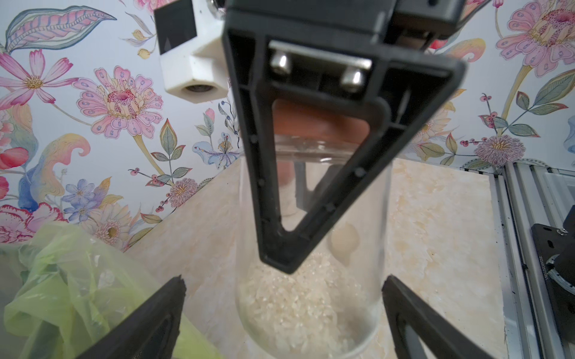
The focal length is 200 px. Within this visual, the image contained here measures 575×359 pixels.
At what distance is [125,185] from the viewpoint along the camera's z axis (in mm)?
464

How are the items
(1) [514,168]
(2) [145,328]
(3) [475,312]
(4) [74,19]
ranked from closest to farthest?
(2) [145,328] < (3) [475,312] < (4) [74,19] < (1) [514,168]

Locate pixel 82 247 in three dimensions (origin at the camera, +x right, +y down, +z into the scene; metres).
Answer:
(-0.145, 0.049, 0.143)

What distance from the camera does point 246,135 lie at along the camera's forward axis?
0.07 metres

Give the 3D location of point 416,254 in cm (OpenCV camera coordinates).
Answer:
(25.2, 14.3, 38.6)

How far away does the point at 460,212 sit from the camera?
1.442 ft

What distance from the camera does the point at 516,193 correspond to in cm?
46.3

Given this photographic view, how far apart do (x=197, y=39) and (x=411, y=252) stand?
1.502ft

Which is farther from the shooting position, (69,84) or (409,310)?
(69,84)

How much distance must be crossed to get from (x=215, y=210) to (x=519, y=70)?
0.78 m

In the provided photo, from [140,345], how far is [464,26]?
2.272 feet

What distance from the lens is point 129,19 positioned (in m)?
0.41

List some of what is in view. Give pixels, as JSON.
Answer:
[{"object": "jar", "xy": [370, 224]}, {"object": "moldy rice", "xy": [298, 304]}]

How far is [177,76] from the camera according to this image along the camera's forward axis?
111mm

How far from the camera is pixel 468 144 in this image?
0.56m

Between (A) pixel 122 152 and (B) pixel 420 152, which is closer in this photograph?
(A) pixel 122 152

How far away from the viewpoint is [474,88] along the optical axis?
0.49 meters

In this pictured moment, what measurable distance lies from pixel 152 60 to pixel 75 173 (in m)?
0.27
